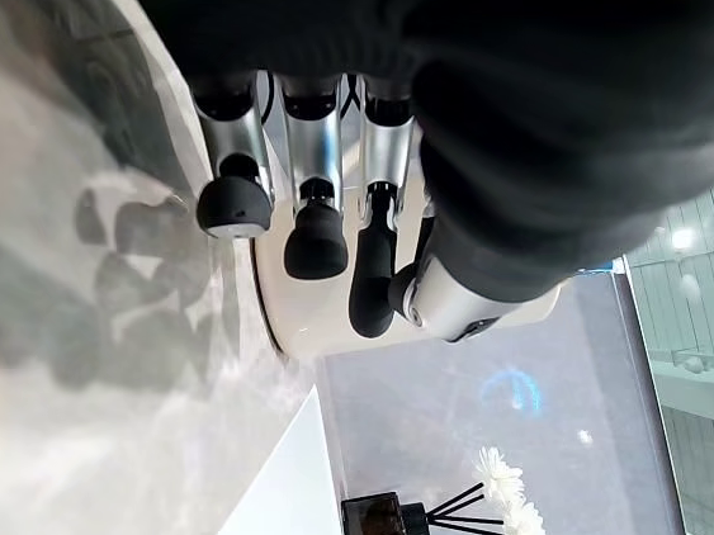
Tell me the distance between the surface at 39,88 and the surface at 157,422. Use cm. 6.1cm
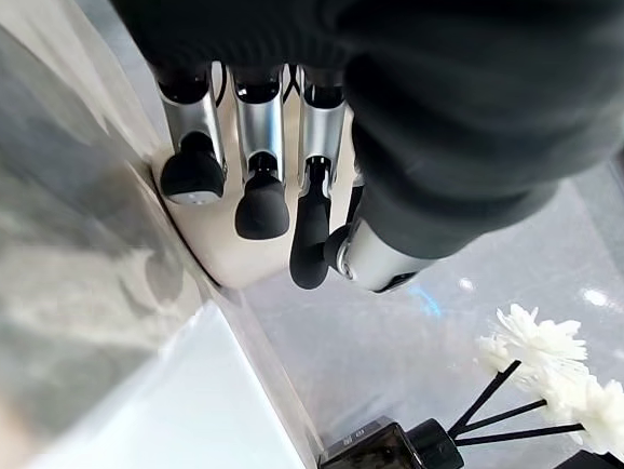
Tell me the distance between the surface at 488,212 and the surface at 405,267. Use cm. 3.4cm
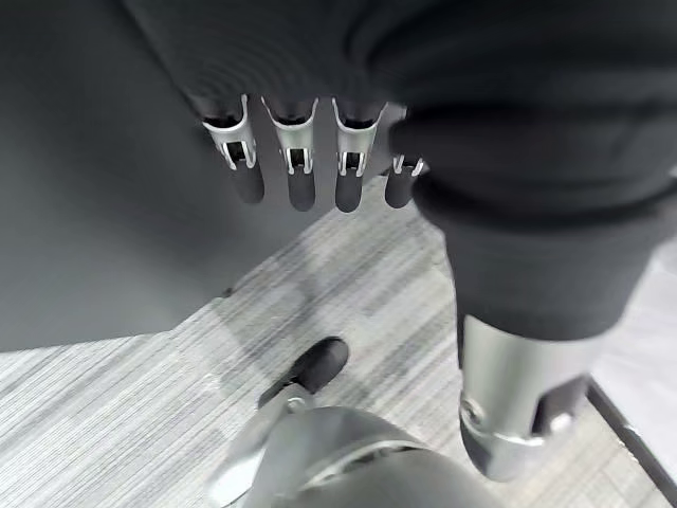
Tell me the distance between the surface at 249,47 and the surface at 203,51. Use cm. 0.9cm
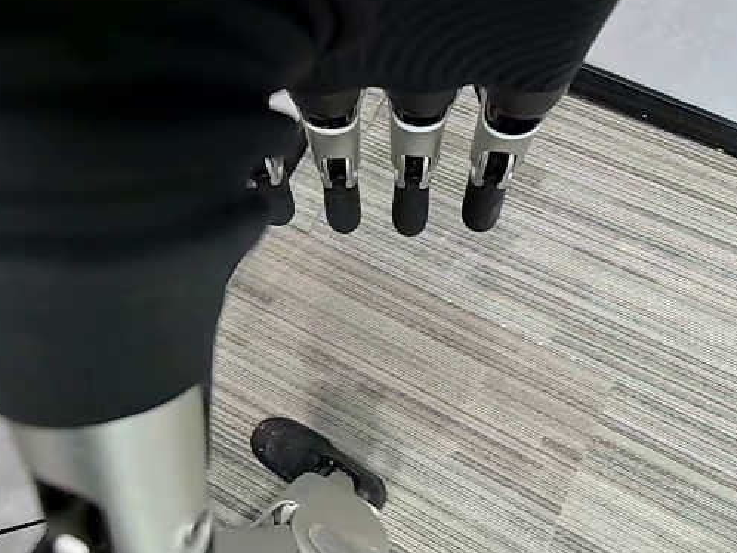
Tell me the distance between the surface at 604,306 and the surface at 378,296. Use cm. 30.8cm
